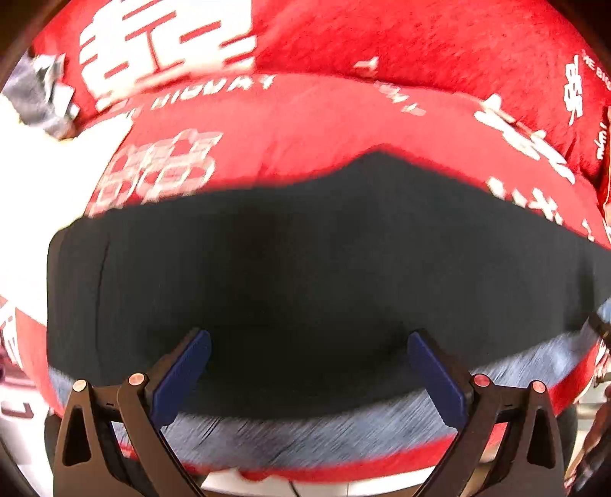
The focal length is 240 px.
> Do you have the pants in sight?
yes
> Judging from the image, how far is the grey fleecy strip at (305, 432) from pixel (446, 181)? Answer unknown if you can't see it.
19.6 cm or so.
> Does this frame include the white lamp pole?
no
